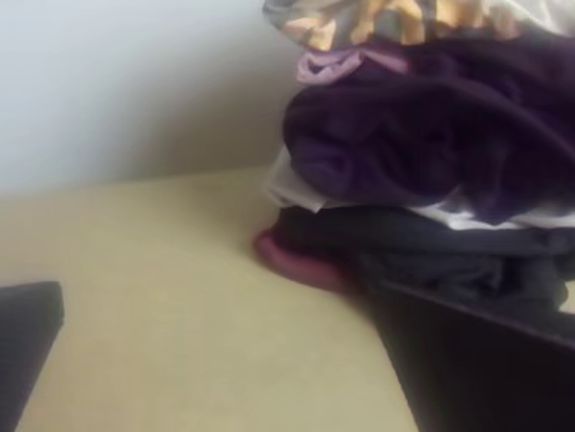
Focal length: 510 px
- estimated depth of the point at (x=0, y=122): 634mm
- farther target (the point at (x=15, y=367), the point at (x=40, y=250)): The point at (x=40, y=250)
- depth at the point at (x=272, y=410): 255mm
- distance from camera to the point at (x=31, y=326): 87mm
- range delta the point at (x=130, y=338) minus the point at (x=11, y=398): 238mm
